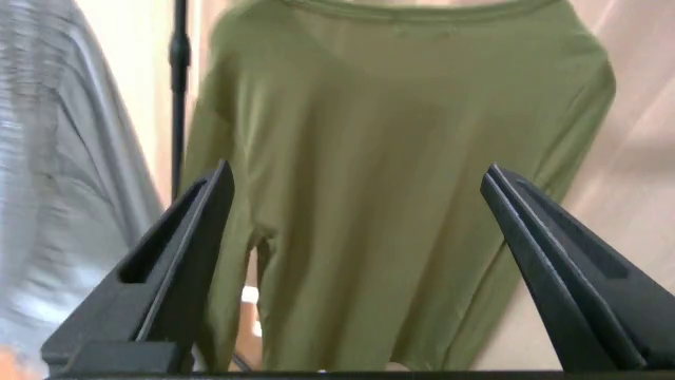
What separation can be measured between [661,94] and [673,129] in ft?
0.154

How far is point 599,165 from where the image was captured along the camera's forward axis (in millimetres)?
469

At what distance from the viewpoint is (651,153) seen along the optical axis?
0.436 metres

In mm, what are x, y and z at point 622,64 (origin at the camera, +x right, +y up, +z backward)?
(354, 153, -414)

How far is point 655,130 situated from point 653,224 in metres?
0.135

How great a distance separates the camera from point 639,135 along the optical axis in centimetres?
43.4

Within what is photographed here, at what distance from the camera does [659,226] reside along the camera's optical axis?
0.464m

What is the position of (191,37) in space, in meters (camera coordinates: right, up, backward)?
(-0.306, 0.325, -0.724)

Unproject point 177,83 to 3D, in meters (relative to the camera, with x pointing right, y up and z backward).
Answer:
(-0.351, 0.236, -0.757)

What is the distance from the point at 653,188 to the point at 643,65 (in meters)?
0.163

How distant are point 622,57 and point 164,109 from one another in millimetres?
921

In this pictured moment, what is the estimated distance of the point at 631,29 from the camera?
39.8 cm

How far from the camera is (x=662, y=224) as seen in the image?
46.1 cm

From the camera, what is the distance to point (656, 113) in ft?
1.366

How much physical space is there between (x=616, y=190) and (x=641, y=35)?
20.1 centimetres

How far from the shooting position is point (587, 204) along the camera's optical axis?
497 millimetres

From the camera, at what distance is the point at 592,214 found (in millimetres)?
499
